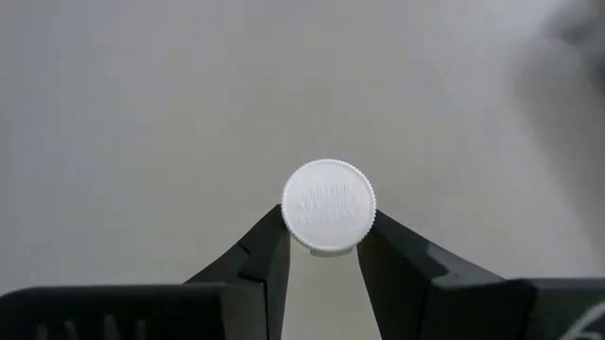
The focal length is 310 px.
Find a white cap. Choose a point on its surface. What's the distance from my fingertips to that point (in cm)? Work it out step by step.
Where the fingertips would meet: at (329, 220), depth ≈ 10.9 cm
White cap: at (328, 199), depth ≈ 8.4 cm
Forward = object depth − fingertip depth = 8.4 − 10.9 = -2.5 cm
Right of the fingertips ≈ -0.3 cm
Down from the fingertips ≈ -1.0 cm
Distance = √(forward² + right² + down²) = √((-2.5)² + (-0.3)² + (-1.0)²) = 2.7 cm
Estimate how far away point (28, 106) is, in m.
0.240
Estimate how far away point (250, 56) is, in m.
0.242
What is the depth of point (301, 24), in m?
0.248
